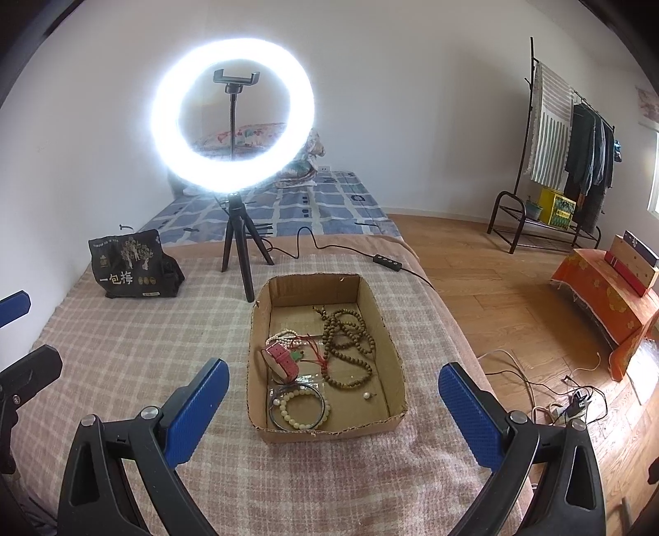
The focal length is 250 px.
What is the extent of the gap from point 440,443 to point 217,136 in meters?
1.356

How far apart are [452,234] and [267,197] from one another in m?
1.263

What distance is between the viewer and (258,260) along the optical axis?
0.588 meters

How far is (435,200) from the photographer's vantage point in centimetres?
177.5

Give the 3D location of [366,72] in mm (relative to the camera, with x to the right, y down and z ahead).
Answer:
(226, -1389, 1200)

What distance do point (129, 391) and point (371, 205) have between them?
39.97 inches

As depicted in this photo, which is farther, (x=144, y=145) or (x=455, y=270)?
(x=455, y=270)

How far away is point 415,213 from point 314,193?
3.457ft

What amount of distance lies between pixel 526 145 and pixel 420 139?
0.818 meters

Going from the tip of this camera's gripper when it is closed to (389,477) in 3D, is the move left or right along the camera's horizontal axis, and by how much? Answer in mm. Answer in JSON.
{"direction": "right", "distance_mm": 64}

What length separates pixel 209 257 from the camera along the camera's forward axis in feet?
1.944

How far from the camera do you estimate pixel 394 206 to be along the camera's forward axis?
1803 mm

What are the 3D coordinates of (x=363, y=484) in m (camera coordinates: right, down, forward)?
(0.036, 0.219, 0.217)

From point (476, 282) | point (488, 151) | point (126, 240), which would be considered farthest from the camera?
point (488, 151)

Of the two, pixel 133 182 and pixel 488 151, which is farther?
pixel 488 151

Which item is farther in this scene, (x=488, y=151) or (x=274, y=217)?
(x=488, y=151)

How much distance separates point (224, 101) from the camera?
3.932 ft

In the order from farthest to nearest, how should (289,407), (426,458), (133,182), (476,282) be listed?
(476,282) → (133,182) → (289,407) → (426,458)

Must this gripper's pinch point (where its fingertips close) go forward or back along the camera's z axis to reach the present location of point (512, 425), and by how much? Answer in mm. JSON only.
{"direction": "back", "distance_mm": 73}

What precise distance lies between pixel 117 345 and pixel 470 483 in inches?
23.50

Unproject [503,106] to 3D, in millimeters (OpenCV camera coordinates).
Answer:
(1351, -1415, 1263)

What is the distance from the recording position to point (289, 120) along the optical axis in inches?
13.43

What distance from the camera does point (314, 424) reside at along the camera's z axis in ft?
0.883

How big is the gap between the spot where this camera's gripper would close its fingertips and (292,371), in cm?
18.5

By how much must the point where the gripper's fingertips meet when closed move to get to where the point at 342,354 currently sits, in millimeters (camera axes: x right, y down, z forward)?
(14, 63, 232)

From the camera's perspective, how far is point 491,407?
0.068 m

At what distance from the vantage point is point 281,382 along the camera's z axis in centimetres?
32.2
